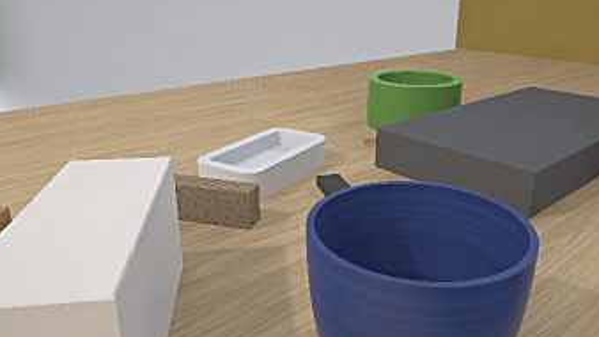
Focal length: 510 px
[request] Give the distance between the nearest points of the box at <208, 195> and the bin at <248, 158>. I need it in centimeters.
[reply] 2
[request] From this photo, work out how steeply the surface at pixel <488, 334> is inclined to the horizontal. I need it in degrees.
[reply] 86
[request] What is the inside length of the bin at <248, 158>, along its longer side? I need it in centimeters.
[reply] 9
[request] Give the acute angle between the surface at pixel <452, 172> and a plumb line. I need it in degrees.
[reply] 0
